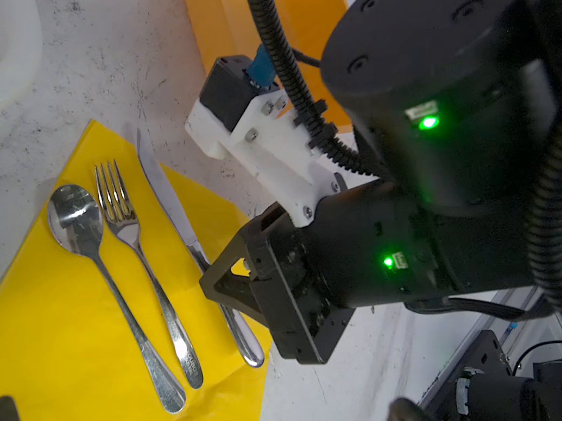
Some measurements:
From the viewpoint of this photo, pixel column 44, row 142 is 23 centimeters away.
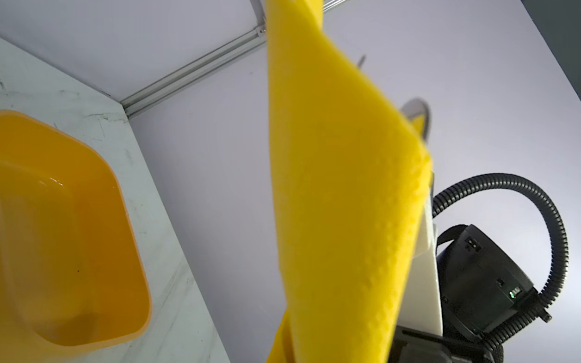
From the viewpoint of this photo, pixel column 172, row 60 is 75 centimeters away.
